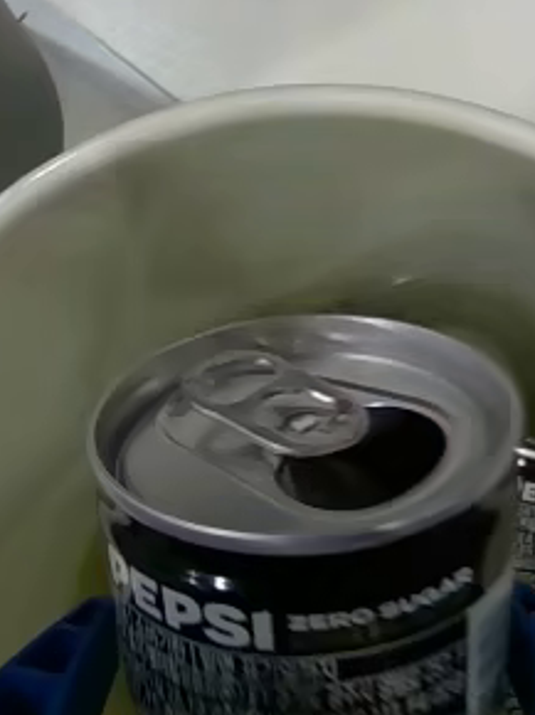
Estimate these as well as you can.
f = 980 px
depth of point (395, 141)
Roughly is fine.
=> 19 centimetres.
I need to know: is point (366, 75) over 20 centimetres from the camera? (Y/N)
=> Y.
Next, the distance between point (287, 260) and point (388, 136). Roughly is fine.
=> Roughly 7 centimetres in a straight line.
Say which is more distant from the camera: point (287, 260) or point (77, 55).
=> It's point (77, 55).
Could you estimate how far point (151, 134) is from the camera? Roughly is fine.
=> The camera is 19 centimetres from point (151, 134).
